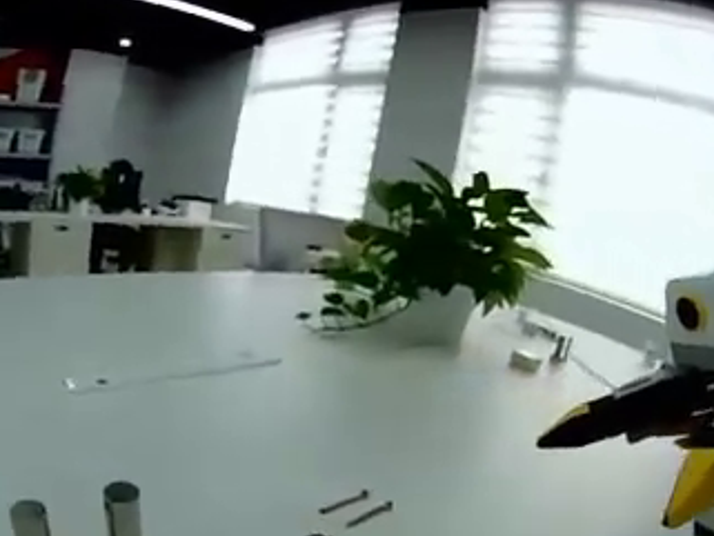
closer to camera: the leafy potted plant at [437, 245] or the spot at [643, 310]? leafy potted plant at [437, 245]
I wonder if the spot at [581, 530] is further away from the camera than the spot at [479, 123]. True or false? false
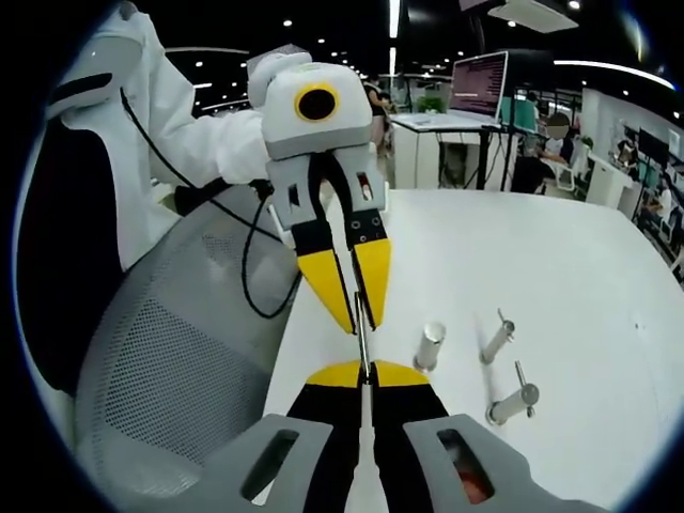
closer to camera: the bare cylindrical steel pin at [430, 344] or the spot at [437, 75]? bare cylindrical steel pin at [430, 344]
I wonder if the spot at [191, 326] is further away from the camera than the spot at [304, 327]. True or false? false
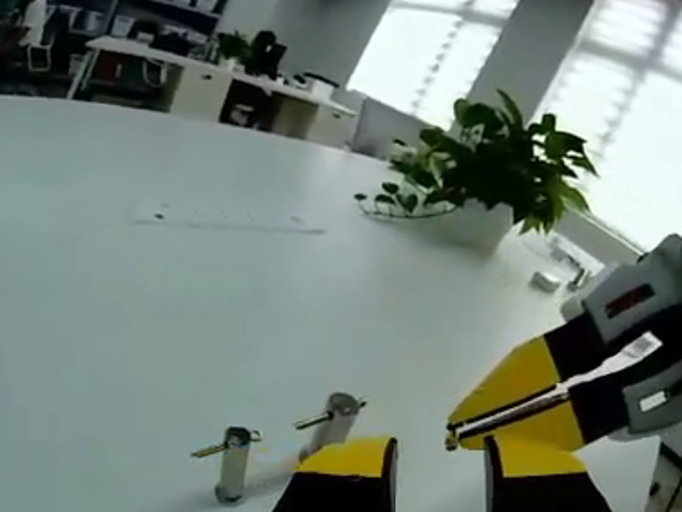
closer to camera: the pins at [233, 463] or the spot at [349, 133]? pins at [233, 463]
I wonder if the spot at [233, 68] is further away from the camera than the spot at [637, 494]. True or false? true
